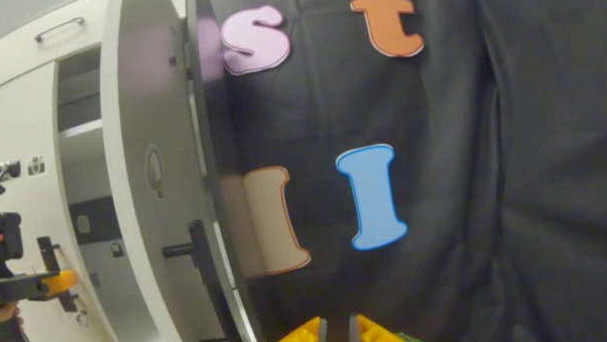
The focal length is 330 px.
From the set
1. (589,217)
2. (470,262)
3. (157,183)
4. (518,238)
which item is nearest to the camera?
(157,183)

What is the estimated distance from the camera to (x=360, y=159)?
85.3 cm

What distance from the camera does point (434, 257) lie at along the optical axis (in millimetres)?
850

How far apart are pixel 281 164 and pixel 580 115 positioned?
74.4 centimetres

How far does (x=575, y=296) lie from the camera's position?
51.3cm

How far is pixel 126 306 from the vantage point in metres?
0.730

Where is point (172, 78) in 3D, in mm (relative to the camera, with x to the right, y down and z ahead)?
(-172, -138, 387)

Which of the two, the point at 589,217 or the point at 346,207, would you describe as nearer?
the point at 589,217

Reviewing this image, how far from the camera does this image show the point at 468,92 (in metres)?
0.794

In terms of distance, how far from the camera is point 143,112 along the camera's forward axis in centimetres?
26.3

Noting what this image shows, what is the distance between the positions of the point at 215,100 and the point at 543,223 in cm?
81.6

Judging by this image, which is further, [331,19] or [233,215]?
[331,19]

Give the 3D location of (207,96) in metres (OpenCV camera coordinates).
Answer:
(-0.155, -0.135, 0.492)

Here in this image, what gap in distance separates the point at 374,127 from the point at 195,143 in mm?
533

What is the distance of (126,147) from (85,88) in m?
0.639

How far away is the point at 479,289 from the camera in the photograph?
85.0 cm

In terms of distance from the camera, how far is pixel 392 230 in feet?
2.833

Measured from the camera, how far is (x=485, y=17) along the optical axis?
0.755 meters

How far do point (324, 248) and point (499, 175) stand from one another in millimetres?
551

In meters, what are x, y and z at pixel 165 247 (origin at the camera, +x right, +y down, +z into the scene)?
(-0.116, 0.070, 0.247)

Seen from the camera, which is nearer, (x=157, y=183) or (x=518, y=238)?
(x=157, y=183)

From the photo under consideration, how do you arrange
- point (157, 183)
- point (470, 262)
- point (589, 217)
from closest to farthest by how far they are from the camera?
point (157, 183) → point (589, 217) → point (470, 262)

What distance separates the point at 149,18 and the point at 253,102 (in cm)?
56.2
